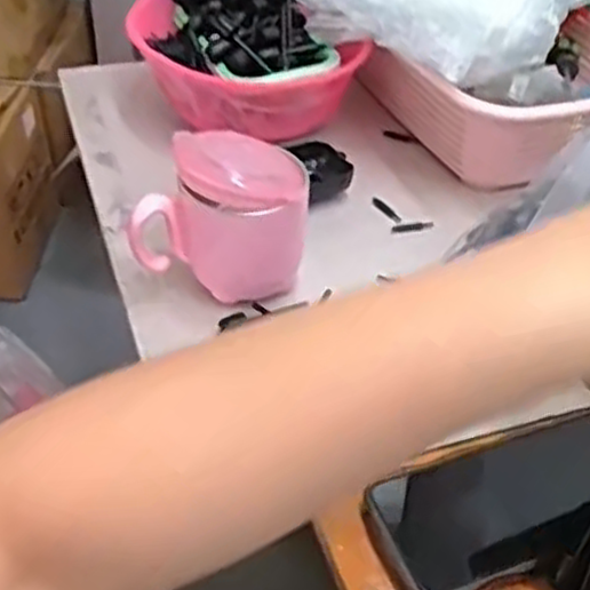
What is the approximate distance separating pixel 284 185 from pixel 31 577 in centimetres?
32.3

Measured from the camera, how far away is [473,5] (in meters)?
0.591

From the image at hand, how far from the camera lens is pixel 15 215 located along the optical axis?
1559 millimetres

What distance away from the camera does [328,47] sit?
2.239 ft

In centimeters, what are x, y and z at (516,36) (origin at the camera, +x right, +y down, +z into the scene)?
(15.2, -17.7, 58.3)

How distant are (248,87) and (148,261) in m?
0.186

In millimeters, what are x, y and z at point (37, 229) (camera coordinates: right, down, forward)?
(-477, -119, 1652)

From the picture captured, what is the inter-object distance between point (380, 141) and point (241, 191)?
239mm

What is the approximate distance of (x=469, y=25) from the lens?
0.595 meters

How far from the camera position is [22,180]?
5.048ft

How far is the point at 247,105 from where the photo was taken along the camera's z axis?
66.1 centimetres

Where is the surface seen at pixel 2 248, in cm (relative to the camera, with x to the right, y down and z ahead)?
(-51.8, -7.9, 158.5)

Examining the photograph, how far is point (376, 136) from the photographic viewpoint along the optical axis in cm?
72.3

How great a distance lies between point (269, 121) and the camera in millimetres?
670

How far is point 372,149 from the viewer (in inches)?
27.36
